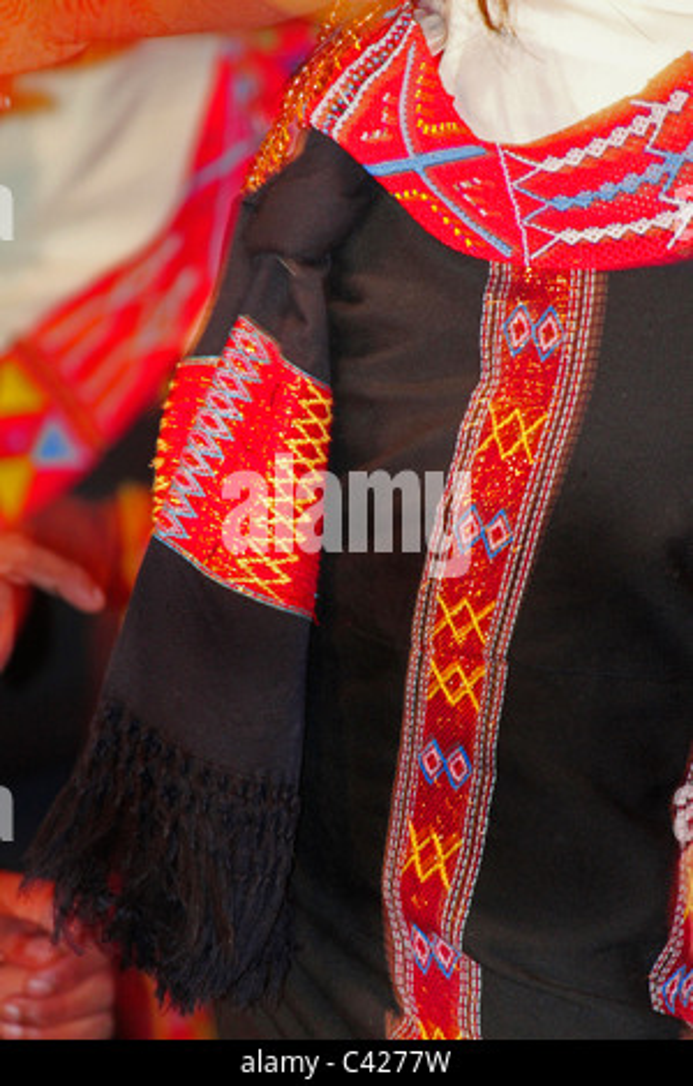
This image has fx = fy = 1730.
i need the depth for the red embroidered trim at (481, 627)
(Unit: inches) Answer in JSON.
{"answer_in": 37}
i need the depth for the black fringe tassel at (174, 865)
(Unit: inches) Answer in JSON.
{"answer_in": 39}
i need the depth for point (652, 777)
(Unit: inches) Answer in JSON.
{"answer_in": 36}
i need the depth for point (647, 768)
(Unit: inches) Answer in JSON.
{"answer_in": 36}
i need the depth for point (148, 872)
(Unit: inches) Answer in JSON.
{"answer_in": 39}
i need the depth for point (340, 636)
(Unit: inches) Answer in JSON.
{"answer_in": 40}
